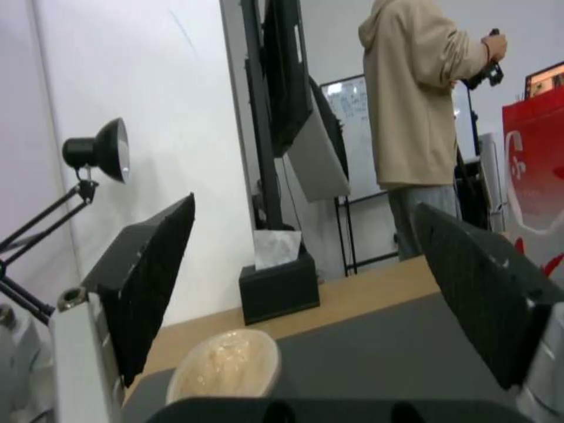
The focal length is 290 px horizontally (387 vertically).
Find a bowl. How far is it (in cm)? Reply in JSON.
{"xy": [226, 365], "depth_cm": 47.9}
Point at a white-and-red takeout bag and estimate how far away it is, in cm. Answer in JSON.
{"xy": [532, 159], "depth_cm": 47.0}
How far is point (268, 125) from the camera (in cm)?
104.5
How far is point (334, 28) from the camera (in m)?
3.121
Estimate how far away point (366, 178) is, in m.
2.951
